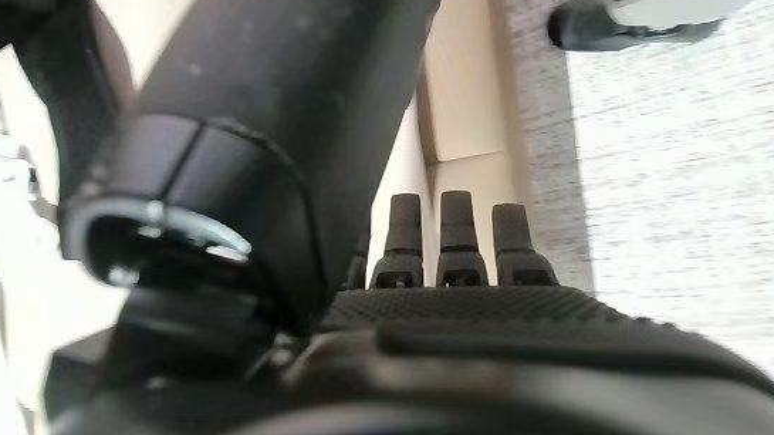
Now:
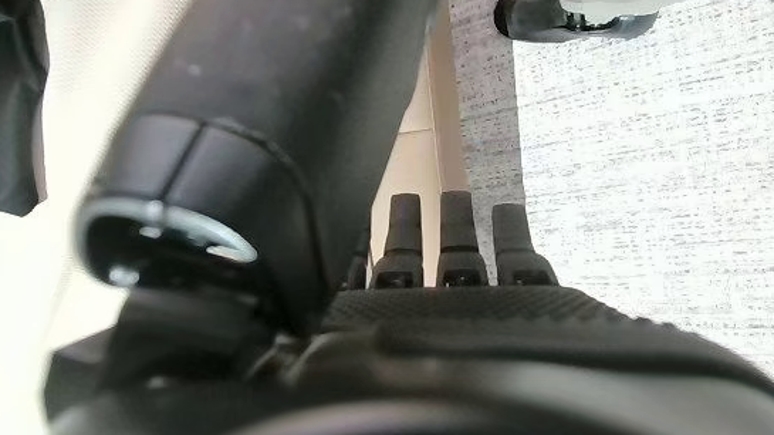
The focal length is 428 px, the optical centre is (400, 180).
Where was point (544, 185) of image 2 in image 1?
[607, 197]
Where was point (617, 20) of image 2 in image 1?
[680, 26]
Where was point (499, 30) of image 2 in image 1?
[552, 42]
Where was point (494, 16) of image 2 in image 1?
[548, 28]
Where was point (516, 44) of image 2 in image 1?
[570, 55]
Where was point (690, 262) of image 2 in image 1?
[770, 270]
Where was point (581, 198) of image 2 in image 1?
[648, 208]
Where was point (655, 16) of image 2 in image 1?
[720, 19]
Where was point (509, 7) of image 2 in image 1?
[563, 18]
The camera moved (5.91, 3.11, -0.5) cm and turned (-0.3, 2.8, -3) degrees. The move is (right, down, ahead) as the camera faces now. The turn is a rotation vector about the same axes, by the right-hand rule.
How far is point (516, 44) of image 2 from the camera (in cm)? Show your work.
Match in image 1: (570, 55)
Lens distortion: small
With the camera's turn undone = (570, 55) rotated by (0.3, -2.8, 3) degrees = (553, 63)
Disparity in x = 553 − 516 = 37 px
Pixels from centre = 553 − 400 = 153 px
Depth = (focal length × move right − pixels from centre × move ahead) / disparity = (428 × 5.91 − 153 × (-0.5)) / 37 = (2529.48 − (-76.5)) / 37 = 2605.98 / 37 = 70.4 cm
